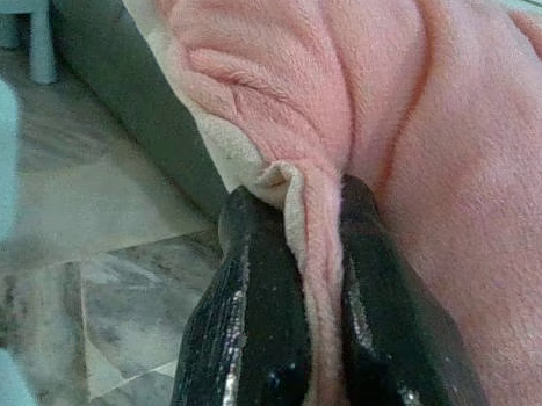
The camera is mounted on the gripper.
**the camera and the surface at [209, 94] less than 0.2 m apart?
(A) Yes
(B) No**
A

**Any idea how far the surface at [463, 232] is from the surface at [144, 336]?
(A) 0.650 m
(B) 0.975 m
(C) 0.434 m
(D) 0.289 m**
B

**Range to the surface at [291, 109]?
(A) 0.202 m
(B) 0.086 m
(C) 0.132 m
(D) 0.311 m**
B

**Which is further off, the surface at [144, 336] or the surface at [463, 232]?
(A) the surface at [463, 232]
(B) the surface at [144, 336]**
B

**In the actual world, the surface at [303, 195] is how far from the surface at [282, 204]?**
0.006 m

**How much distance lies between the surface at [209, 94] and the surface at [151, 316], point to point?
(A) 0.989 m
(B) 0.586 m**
A

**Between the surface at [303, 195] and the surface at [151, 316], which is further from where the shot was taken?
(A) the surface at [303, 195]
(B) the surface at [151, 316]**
B

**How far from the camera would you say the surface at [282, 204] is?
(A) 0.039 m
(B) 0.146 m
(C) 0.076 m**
C

